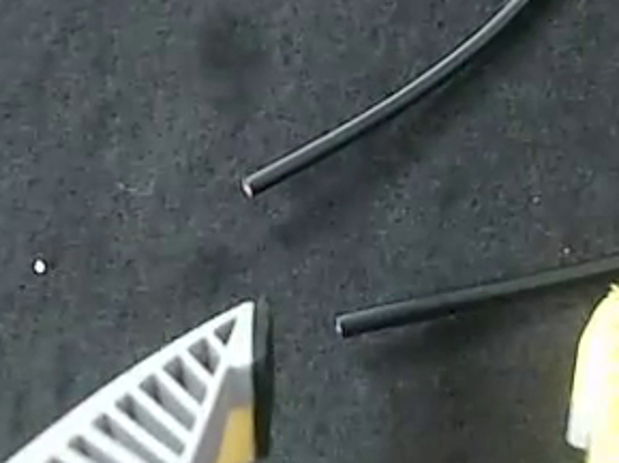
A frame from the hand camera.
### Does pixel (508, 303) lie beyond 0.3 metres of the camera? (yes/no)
no

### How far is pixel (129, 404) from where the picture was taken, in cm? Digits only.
10.9

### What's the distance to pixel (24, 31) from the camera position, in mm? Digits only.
183

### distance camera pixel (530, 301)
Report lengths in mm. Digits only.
156

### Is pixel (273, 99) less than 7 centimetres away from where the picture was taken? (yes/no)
no

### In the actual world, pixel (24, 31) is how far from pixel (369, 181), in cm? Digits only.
7.3

